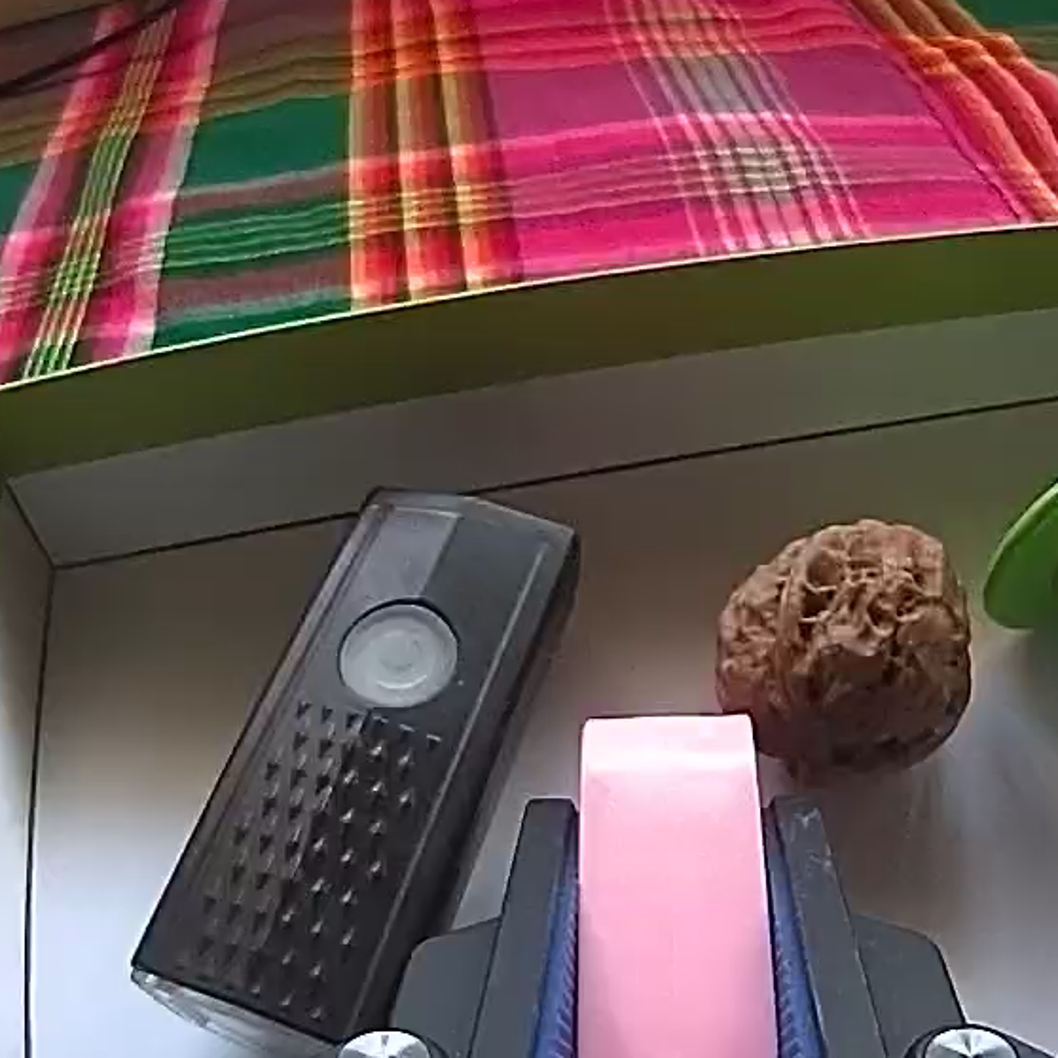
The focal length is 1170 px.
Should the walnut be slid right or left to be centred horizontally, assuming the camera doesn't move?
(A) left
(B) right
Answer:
(A)
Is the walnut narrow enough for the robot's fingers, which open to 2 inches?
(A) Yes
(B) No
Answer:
(A)
